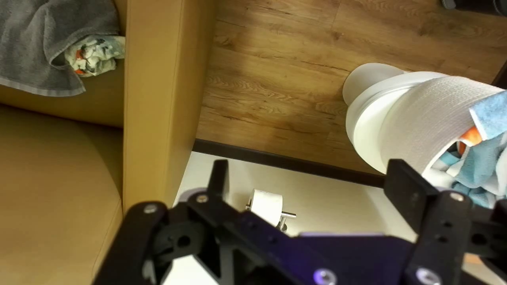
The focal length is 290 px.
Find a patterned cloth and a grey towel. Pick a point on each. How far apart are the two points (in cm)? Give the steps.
Patterned cloth: at (94, 56), depth ≈ 70.7 cm
Grey towel: at (40, 51), depth ≈ 68.0 cm
Difference in the image plane ≈ 11.3 cm
Depth difference = 70.7 - 68.0 = 2.7 cm
Distance = √(difference in the image plane² + depth difference²) = √(11.3² + 2.7²) = 11.6 cm
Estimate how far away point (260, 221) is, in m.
0.094
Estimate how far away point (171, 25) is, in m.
0.539
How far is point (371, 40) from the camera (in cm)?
124.3
